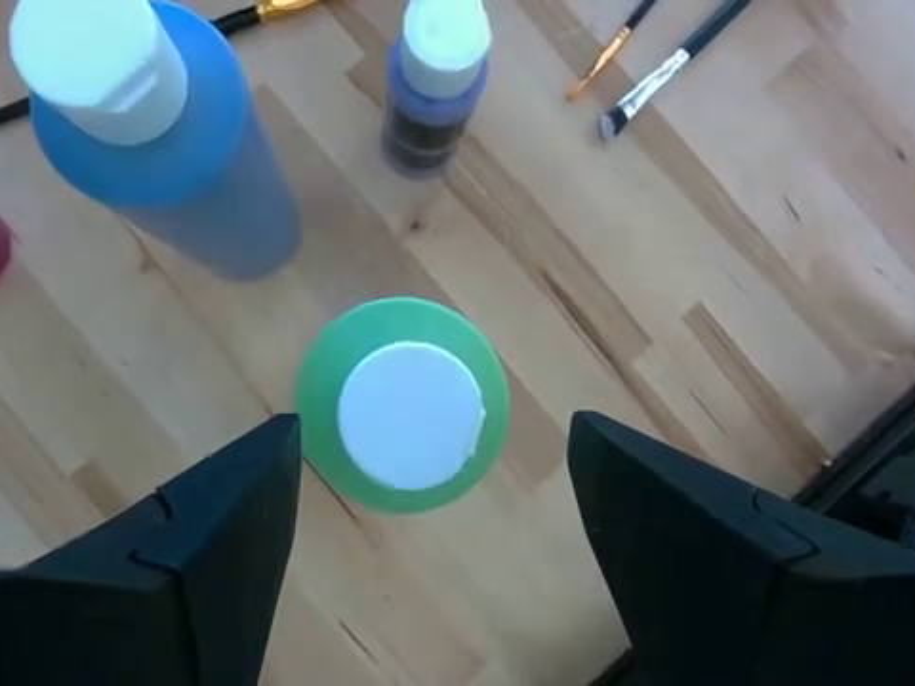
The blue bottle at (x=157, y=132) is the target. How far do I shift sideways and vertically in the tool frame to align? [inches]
left: 2 inches and up: 2 inches
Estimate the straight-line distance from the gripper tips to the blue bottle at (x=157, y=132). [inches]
4 inches
